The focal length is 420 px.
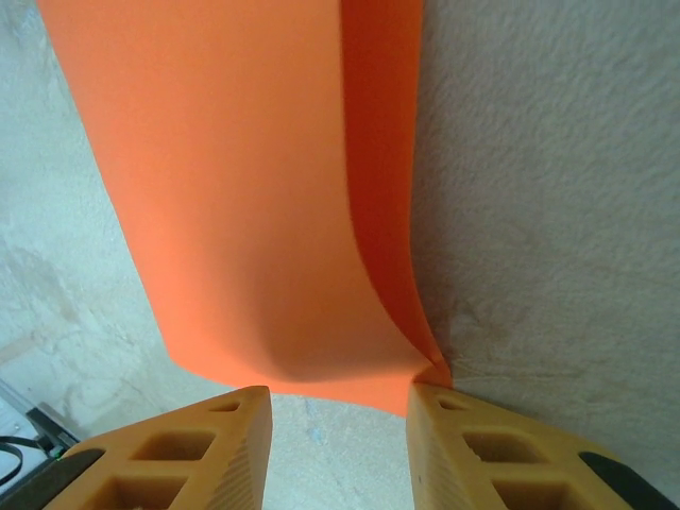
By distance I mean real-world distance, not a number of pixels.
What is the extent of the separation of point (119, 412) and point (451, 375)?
0.791 ft

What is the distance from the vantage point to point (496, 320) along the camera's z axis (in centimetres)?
7.2

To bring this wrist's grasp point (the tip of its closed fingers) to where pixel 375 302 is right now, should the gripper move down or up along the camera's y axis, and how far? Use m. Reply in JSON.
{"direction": "up", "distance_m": 0.024}

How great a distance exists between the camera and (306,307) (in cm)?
9.8

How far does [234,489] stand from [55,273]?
0.18 metres

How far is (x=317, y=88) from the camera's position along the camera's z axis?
2.73 inches

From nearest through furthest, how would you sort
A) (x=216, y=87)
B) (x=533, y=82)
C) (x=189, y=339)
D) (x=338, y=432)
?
(x=533, y=82)
(x=216, y=87)
(x=338, y=432)
(x=189, y=339)

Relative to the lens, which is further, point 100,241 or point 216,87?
point 100,241

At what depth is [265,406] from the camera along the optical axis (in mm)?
88

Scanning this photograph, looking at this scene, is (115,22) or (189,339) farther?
(189,339)

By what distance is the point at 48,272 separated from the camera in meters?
0.20

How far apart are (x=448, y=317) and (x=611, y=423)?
3.1 centimetres

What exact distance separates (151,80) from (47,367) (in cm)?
30.7

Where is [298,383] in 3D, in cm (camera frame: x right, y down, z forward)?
(-1.1, 3.6, 11.7)

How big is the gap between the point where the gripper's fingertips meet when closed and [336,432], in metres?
0.03

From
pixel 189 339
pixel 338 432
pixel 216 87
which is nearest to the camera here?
pixel 216 87

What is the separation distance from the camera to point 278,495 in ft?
0.55

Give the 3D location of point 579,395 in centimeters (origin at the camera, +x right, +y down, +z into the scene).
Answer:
(4.1, 2.4, 7.0)

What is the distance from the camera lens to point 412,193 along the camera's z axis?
70mm

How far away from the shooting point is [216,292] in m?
0.12

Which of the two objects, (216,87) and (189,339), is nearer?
(216,87)

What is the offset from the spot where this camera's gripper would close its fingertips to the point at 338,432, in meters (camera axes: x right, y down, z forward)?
(0.000, 0.018, 0.026)

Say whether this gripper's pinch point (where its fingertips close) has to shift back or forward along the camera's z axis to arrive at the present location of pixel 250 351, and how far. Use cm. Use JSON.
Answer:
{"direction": "forward", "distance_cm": 2.7}

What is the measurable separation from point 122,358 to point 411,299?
6.73 inches

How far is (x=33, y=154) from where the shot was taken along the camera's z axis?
0.478ft

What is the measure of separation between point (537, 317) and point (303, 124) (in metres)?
0.05

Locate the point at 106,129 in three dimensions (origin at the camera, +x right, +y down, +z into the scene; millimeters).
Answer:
(-61, -33, 110)
